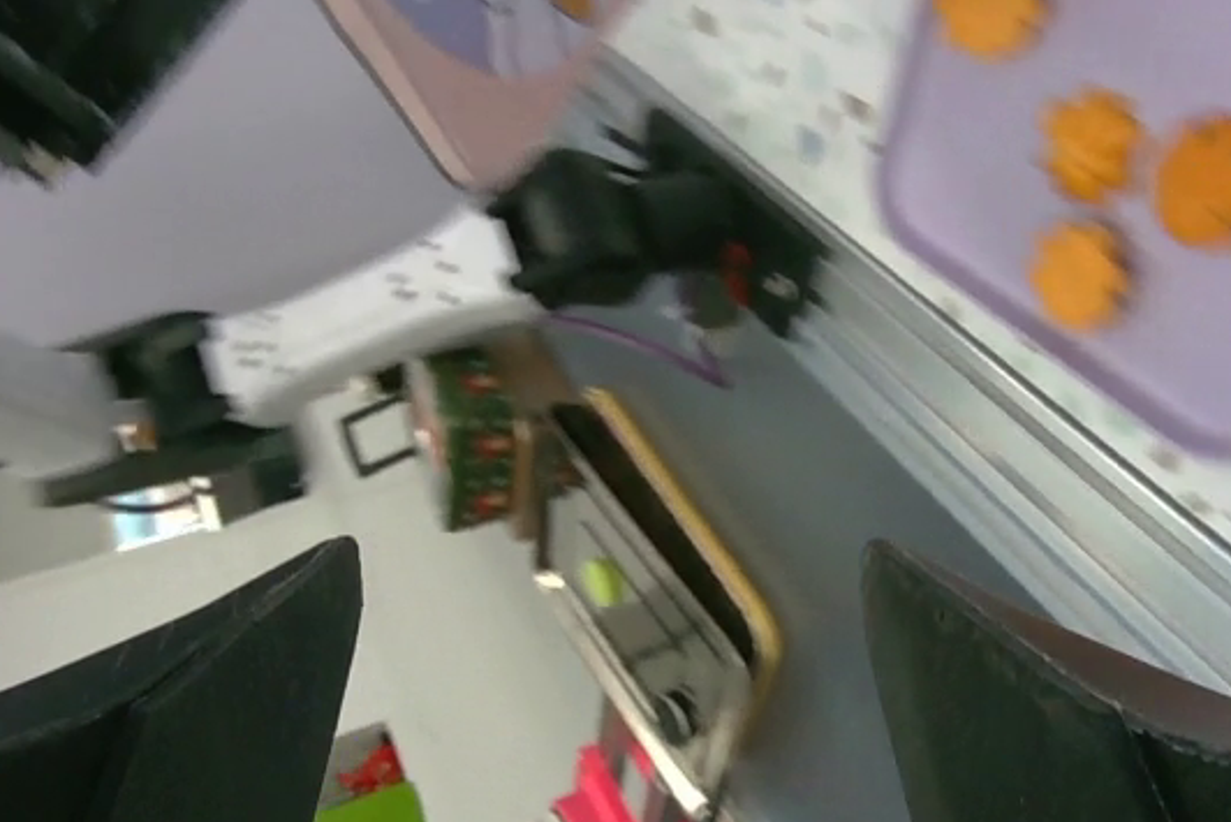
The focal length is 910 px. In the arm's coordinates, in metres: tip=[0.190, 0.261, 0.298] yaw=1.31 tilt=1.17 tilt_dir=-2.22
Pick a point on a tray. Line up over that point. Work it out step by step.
Tray: at (1197, 10)
Spot straight below the gripper: right of the image
Gap right in the image ≈ -0.110 m
Gap up in the image ≈ 0.064 m
Image right, in the arm's axes = (cos(yaw), sin(yaw)) = (cos(1.31), sin(1.31)) = (0.258, 0.966)
Image up, in the arm's axes = (-sin(yaw), cos(yaw)) = (-0.966, 0.258)
Move = gap right * image right + gap up * image up = -0.110 * (0.258, 0.966) + 0.064 * (-0.966, 0.258) = (-0.090, -0.090) m
Goal = tip + move = (0.190, 0.261) + (-0.090, -0.090) = (0.100, 0.171) m
Distance to move = sqrt((-0.090)^2 + (-0.090)^2) = 0.127 m
Already lined up (within 0.02 m)? 0.127 >= 0.02, so no
